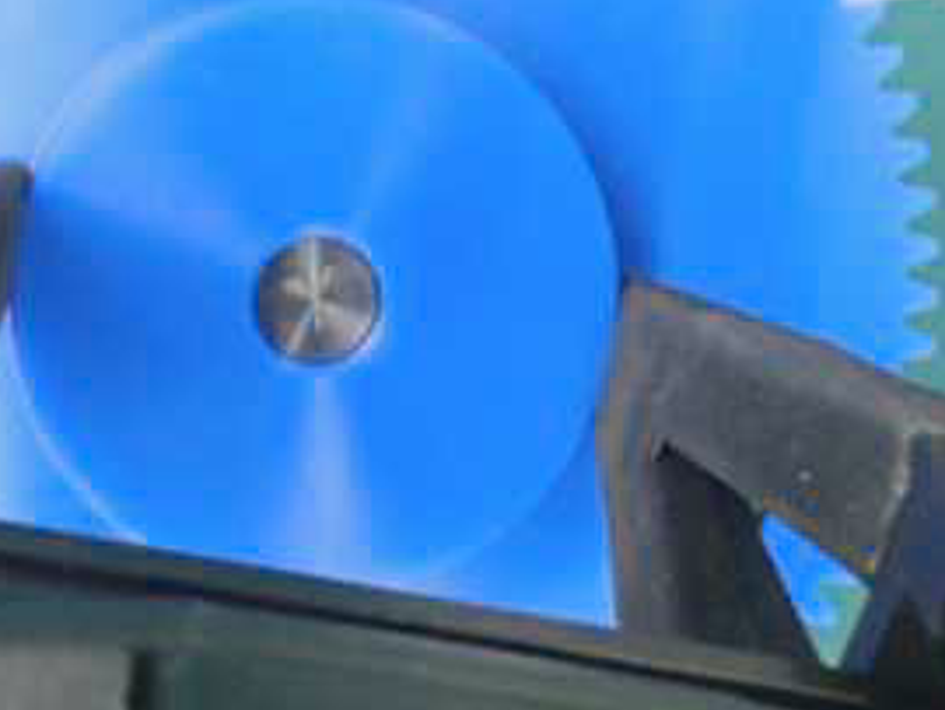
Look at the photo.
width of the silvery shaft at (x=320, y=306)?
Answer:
About 1.1cm.
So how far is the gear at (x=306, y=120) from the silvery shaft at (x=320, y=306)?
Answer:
About 1.6cm.
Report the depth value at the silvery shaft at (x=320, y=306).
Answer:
About 19.6cm.
